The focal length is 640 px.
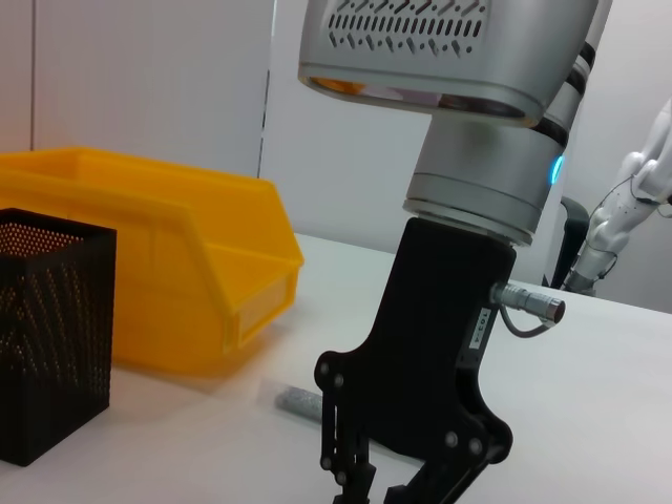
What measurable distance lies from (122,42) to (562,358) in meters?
0.48

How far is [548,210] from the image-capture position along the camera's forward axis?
0.82m

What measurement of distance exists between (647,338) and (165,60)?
0.56m

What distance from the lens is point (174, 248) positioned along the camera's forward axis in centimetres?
40.1

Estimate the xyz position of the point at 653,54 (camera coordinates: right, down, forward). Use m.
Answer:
(1.145, -0.709, 2.278)

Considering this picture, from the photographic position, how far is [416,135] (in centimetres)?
83.4

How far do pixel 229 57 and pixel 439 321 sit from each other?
0.61 metres

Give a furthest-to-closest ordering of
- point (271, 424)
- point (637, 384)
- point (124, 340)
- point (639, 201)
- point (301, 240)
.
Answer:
point (639, 201) > point (301, 240) > point (637, 384) > point (124, 340) > point (271, 424)

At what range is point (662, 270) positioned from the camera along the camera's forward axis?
95.53 inches

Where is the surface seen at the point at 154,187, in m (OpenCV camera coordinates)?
(-0.146, -0.056, 0.538)

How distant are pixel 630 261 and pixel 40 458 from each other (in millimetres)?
2491

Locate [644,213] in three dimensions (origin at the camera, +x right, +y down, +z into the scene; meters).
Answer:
(0.867, -0.113, 1.778)

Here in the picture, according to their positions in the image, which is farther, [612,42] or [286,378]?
[612,42]

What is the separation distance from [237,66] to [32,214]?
18.70 inches

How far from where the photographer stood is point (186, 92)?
698 millimetres

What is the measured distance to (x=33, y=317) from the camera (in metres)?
0.30

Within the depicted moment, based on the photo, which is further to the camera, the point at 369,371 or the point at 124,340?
the point at 124,340

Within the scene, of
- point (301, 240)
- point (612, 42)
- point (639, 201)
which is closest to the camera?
point (301, 240)

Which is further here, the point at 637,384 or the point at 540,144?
the point at 637,384

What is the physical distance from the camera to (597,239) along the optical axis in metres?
1.86

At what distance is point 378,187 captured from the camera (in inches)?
33.84

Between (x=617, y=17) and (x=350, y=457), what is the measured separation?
243.5cm

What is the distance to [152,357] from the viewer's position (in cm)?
43.4
